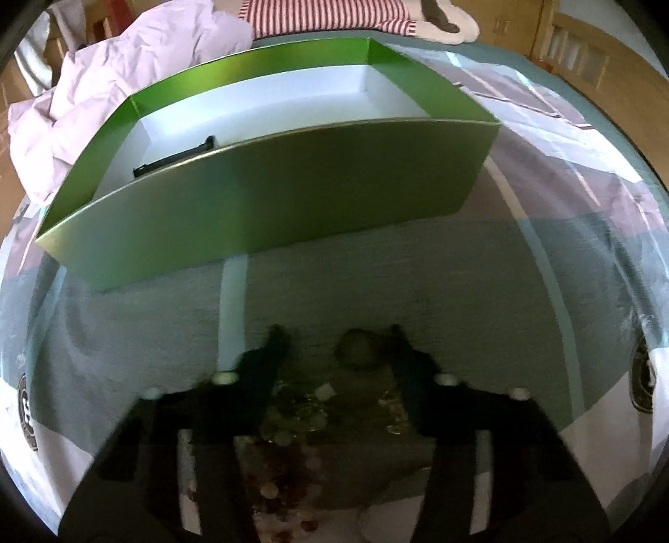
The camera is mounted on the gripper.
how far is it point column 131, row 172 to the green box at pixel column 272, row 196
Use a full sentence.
A straight line from point column 131, row 172 to the green box at pixel column 272, row 196 would be 19.4 cm long.
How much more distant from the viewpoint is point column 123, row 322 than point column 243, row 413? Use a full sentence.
The distance from the camera to point column 123, row 322 exceeds that to point column 243, row 413 by 4.7 cm.
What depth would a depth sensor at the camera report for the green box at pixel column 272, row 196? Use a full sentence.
Relative to the camera, the green box at pixel column 272, row 196 sits at a depth of 11.0 cm.
